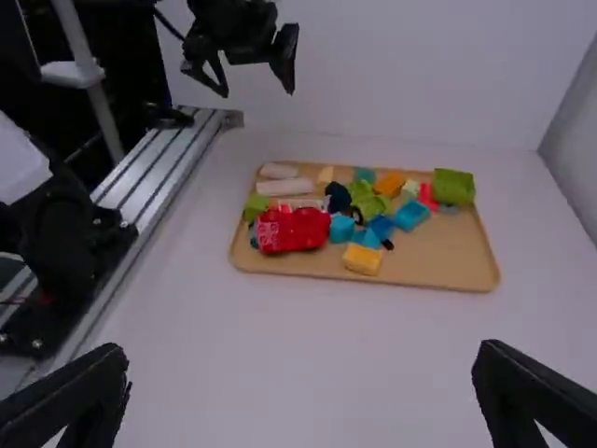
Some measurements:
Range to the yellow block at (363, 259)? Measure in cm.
Around 49.9 centimetres.
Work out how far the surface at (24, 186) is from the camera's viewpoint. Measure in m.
That's 0.328 metres.
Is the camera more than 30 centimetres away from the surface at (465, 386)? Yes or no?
Yes.
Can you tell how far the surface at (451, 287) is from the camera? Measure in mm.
Roughly 490 millimetres from the viewpoint.
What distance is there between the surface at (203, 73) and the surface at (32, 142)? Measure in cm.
Looks like 21.3 centimetres.
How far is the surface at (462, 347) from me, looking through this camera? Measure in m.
The camera is 0.431 metres from the surface at (462, 347).
